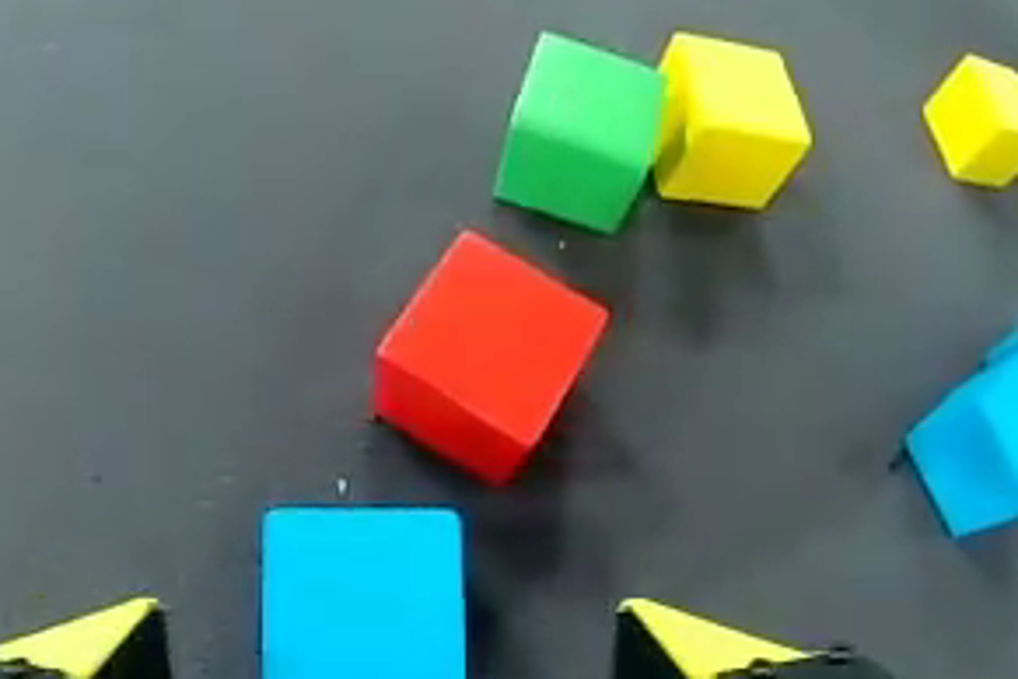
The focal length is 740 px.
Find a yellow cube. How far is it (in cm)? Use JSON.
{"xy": [732, 127], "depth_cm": 14.8}
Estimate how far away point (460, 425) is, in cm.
12.5
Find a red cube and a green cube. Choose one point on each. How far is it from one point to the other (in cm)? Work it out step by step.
Red cube: at (477, 365), depth ≈ 12.0 cm
Green cube: at (585, 113), depth ≈ 14.4 cm
Offset in the image plane ≈ 5.7 cm
Depth offset = 14.4 − 12.0 = 2.4 cm
Straight-line distance = √(offset in the image plane² + depth offset²) = √(5.7² + 2.4²) = 6.2 cm
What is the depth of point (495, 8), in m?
0.197
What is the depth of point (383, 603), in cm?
10.3
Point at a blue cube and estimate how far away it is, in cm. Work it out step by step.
Position in the image: (362, 582)
Opposite edges: (264, 607), (463, 607)
Size in the image = 463 − 264 = 199 px
True size ≈ 2.9 cm
Distance = focal length × true size / size in the image = 740 × 2.9 / 199 = 10.8 cm
